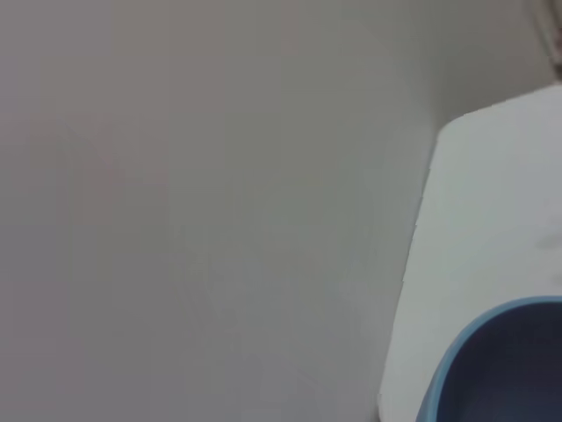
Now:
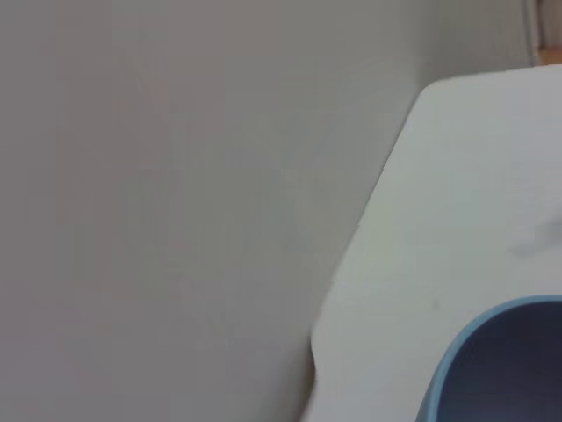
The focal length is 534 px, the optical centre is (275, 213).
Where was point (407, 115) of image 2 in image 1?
[431, 161]
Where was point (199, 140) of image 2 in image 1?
[228, 254]
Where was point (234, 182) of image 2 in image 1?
[269, 282]
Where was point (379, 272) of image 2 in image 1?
[435, 333]
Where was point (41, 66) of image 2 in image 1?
[74, 238]
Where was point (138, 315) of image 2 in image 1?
out of view
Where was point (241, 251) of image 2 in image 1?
[291, 346]
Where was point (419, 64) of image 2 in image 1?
[431, 110]
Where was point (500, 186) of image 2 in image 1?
[537, 221]
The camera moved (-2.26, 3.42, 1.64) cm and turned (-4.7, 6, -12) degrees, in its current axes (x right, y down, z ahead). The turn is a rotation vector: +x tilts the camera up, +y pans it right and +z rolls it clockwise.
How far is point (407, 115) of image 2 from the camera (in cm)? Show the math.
In image 1: (431, 161)
Lens distortion: small
Corrected for the turn = (431, 161) rotated by (4.7, -6, 12) degrees = (385, 146)
Disparity in y = 146 - 115 = 31 px
Pixels from centre = 146 - 213 = -67 px
Depth = (focal length * move down - pixels from centre * move ahead) / disparity = (534 * 3.42 - (-67) * 1.64) / 31 = (1826.28 - (-109.88)) / 31 = 1936.16 / 31 = 62.5 cm
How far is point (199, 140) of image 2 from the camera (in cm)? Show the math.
In image 1: (228, 254)
Lens distortion: small
Corrected for the turn = (228, 254) rotated by (4.7, -6, 12) degrees = (168, 194)
Disparity in y = 194 - 140 = 54 px
Pixels from centre = 194 - 213 = -19 px
Depth = (focal length * move down - pixels from centre * move ahead) / disparity = (534 * 3.42 - (-19) * 1.64) / 54 = (1826.28 - (-31.16)) / 54 = 1857.44 / 54 = 34.4 cm
